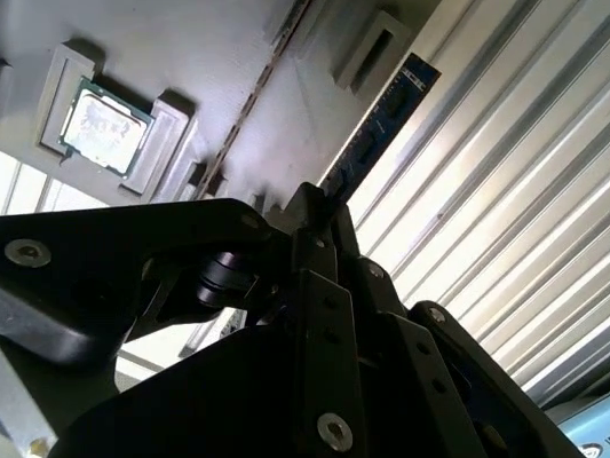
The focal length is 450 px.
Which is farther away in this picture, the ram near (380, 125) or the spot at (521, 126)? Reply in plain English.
The spot at (521, 126) is farther.
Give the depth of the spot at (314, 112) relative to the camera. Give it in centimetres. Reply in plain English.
Close to 22.4 centimetres.
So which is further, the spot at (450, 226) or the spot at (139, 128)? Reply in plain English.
The farther one is the spot at (450, 226).
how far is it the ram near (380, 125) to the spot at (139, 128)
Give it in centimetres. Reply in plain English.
Best guess: 13.1 centimetres.
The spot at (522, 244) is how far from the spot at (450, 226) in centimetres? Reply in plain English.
I get 4.5 centimetres.
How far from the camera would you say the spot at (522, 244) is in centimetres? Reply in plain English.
Around 26.6 centimetres.
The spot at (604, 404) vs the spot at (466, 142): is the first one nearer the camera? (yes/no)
no
